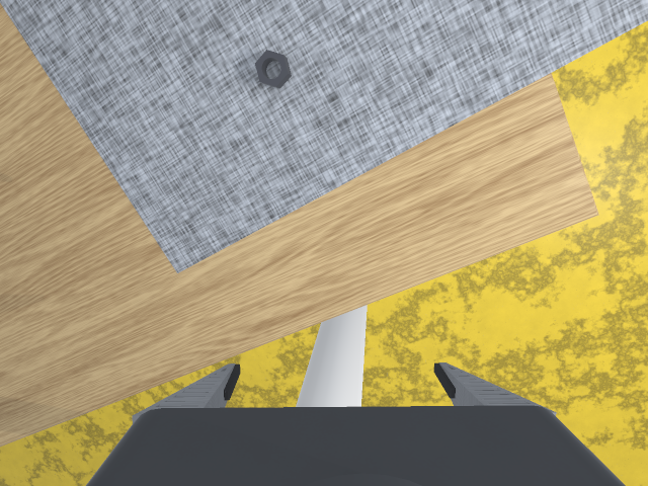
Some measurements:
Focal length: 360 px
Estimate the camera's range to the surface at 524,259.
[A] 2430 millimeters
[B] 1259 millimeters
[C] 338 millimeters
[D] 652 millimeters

B

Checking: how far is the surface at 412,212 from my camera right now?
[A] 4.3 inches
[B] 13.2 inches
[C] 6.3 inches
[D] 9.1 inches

B

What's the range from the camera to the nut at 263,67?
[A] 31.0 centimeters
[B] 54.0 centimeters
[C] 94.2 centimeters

A

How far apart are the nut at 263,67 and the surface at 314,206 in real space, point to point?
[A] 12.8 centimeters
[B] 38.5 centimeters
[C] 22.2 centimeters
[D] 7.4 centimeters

A

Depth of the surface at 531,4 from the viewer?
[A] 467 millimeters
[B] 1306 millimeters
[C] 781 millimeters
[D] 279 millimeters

D

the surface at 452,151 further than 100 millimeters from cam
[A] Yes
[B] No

A

